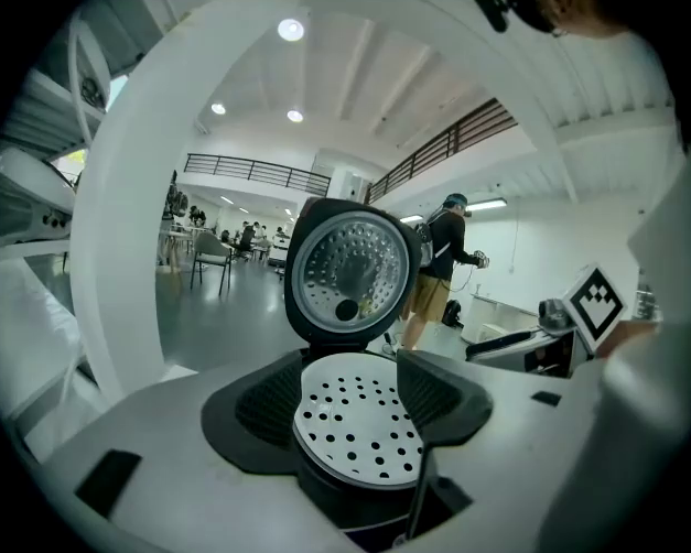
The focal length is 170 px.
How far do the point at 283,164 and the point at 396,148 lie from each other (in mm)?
3992

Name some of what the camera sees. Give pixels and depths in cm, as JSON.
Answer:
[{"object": "tray", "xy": [357, 423], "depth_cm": 19.1}, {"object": "lid", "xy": [353, 268], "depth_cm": 29.3}]

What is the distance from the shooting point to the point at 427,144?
2679 mm

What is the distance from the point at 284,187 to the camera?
496.2 cm

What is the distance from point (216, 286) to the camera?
7.184 feet

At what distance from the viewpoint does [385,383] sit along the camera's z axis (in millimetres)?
284

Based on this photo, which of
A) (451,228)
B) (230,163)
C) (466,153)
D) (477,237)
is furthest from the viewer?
(230,163)

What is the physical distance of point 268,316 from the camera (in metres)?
1.89

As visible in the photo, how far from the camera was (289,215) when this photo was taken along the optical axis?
541.1 centimetres

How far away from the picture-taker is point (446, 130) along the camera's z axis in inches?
84.79

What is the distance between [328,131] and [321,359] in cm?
645.6

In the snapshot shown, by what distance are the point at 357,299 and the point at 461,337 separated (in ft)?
9.58

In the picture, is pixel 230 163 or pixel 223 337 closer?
pixel 223 337

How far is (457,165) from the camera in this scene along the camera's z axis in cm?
188.3

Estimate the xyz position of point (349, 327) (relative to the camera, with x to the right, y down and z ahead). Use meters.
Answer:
(0.009, 0.103, 0.324)

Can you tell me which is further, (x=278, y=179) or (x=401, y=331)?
(x=278, y=179)

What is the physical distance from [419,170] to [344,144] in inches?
128.62

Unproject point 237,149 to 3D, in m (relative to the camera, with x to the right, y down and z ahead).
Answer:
(-3.601, -4.181, 4.108)
